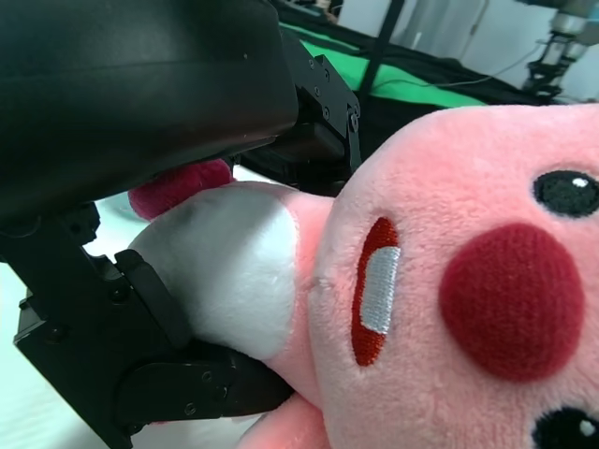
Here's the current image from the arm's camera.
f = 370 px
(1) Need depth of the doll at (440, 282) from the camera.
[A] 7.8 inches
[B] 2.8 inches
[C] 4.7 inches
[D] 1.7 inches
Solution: B
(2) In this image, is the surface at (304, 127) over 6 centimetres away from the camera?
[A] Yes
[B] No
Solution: A
